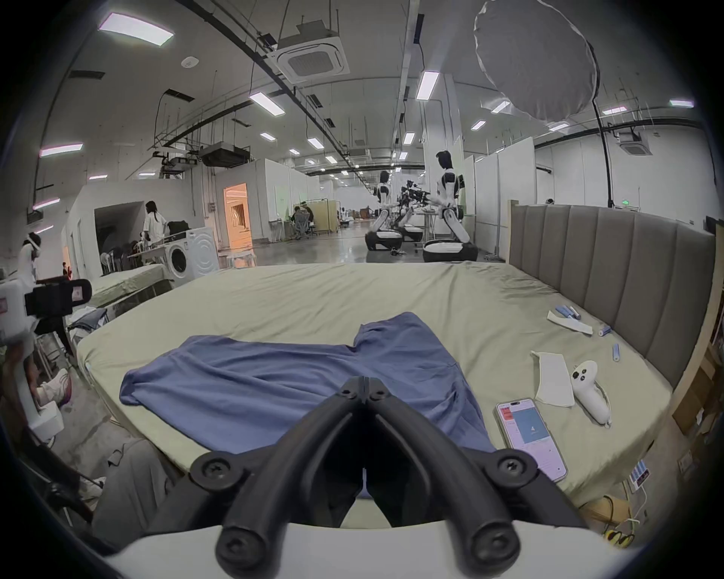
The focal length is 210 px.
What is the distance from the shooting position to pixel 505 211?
2.68 m

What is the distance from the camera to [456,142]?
3063mm

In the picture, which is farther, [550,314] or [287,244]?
[287,244]

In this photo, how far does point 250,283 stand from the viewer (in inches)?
37.44

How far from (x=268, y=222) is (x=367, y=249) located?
4500 mm

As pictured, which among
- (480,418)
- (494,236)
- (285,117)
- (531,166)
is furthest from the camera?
(285,117)

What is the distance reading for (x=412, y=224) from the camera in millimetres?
5477

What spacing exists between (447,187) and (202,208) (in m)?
8.02

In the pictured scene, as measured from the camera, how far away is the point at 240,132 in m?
5.77

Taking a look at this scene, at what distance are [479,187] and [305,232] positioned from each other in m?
5.80

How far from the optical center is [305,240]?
7.00 metres

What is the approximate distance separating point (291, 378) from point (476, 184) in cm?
464.5

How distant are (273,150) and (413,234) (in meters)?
6.67

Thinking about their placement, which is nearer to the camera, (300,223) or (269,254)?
(269,254)

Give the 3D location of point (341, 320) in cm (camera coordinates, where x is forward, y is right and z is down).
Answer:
(56.2, -5.5, 8.3)

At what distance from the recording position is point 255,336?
19.49 inches

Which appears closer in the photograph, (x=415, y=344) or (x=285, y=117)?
(x=415, y=344)

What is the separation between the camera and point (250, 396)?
0.29 meters

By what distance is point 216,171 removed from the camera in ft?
20.71

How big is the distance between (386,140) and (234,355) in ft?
30.17

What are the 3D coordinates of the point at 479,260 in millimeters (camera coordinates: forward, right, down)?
(3120, 1894, -470)

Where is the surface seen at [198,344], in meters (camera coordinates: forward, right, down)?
(0.433, -0.416, 0.140)

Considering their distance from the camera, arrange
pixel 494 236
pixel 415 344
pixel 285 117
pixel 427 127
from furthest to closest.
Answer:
pixel 285 117
pixel 427 127
pixel 494 236
pixel 415 344
